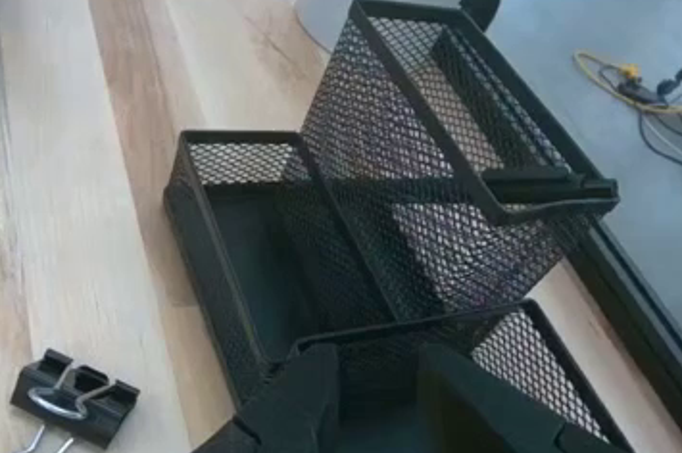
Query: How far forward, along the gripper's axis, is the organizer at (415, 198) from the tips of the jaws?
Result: About 4.0 inches along the axis.
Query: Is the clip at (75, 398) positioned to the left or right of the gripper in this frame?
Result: I'd say left.
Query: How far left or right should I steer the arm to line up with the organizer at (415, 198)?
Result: Just about 0.8 inches right.
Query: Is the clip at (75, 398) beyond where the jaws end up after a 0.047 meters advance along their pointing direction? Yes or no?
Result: yes
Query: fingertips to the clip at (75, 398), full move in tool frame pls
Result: You'd move 3.3 inches left, 1.9 inches down and 2.5 inches forward.
